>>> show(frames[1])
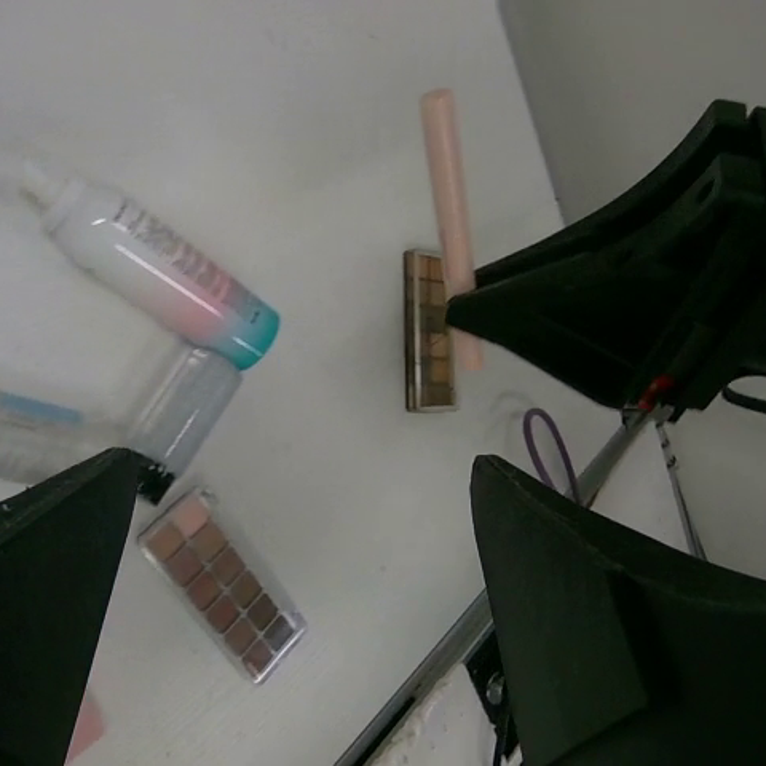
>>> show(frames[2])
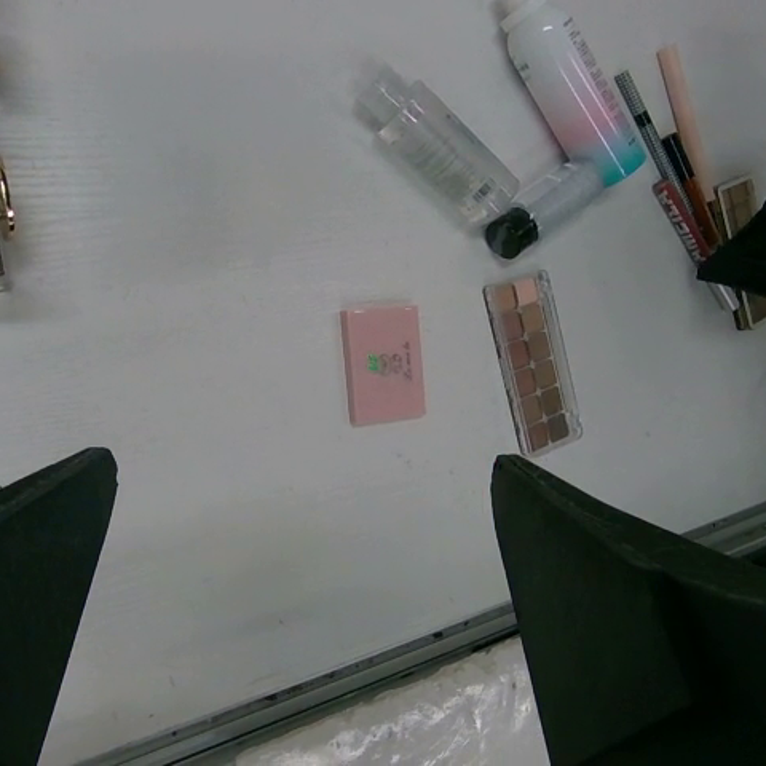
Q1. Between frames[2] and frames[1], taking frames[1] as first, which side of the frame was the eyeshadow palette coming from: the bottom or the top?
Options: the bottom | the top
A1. the bottom

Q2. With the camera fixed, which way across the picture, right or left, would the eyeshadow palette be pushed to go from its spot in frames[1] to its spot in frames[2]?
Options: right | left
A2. right

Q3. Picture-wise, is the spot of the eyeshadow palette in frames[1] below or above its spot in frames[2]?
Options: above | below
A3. below

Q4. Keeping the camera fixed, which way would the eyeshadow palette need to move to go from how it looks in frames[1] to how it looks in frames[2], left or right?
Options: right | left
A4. right

